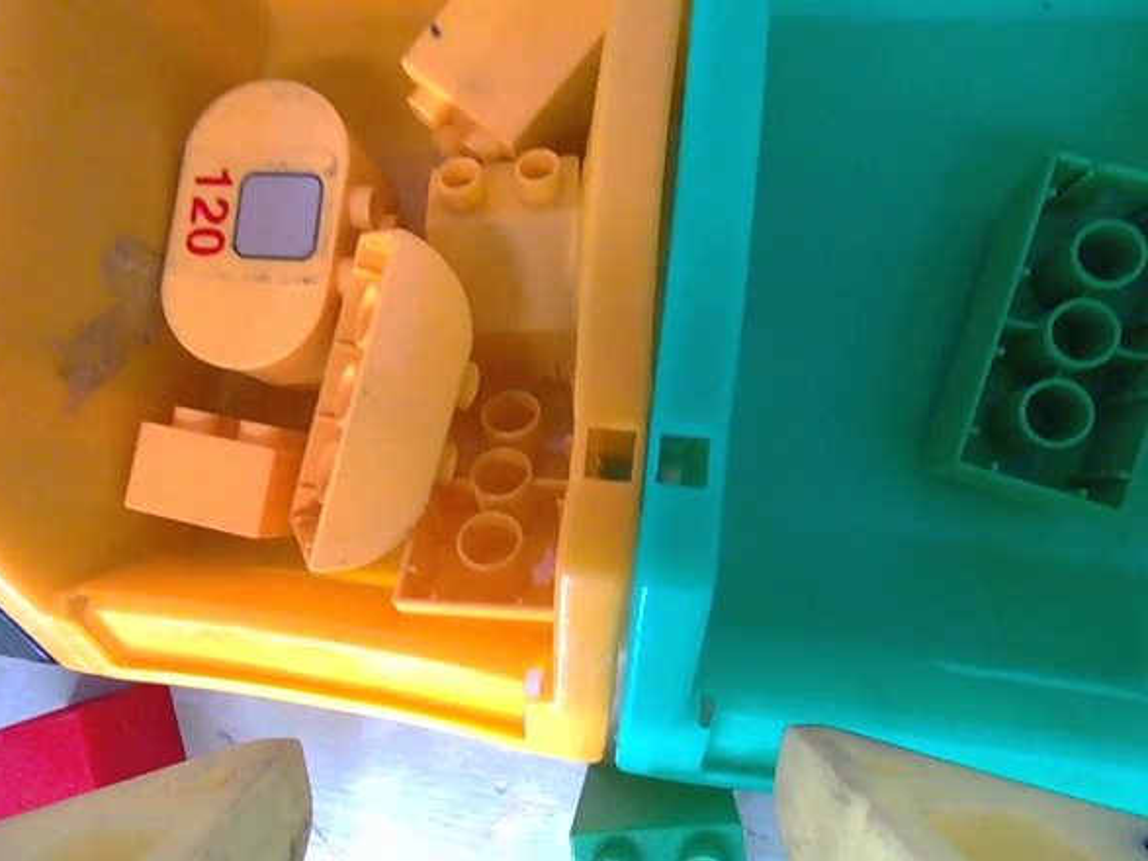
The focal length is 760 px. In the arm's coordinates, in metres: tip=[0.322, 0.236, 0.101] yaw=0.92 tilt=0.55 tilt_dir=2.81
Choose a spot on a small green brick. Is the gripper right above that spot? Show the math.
Small green brick: pixel (660, 846)
Going straight down, the gripper lands at: (581, 706)
Offset right in the picture ≈ 0.011 m
Offset up in the picture ≈ -0.028 m
Picture right, in the arm's axes = (cos(yaw), sin(yaw)) = (cos(0.92), sin(0.92)) = (0.606, 0.796)
Picture up, in the arm's axes = (-sin(yaw), cos(yaw)) = (-0.796, 0.606)
Move = offset right * picture right + offset up * picture up = 0.011 * (0.606, 0.796) + (-0.028) * (-0.796, 0.606) = (0.029, -0.008) m
Goal = tip + move = (0.322, 0.236) + (0.029, -0.008) = (0.351, 0.228) m
Distance to move = sqrt(0.029^2 + (-0.008)^2) = 0.030 m
Lined up (within 0.02 m)? 0.030 >= 0.02, so no
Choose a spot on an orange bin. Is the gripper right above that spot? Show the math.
Orange bin: pixel (38, 357)
Going straight down, the gripper lands at: (581, 706)
Offset right in the picture ≈ -0.098 m
Offset up in the picture ≈ 0.064 m
Picture right, in the arm's axes = (cos(yaw), sin(yaw)) = (cos(0.92), sin(0.92)) = (0.606, 0.796)
Picture up, in the arm's axes = (-sin(yaw), cos(yaw)) = (-0.796, 0.606)
Move = offset right * picture right + offset up * picture up = -0.098 * (0.606, 0.796) + 0.064 * (-0.796, 0.606) = (-0.110, -0.039) m
Goal = tip + move = (0.322, 0.236) + (-0.110, -0.039) = (0.212, 0.197) m
Distance to move = sqrt((-0.110)^2 + (-0.039)^2) = 0.117 m
Lined up (within 0.02 m)? 0.117 >= 0.02, so no
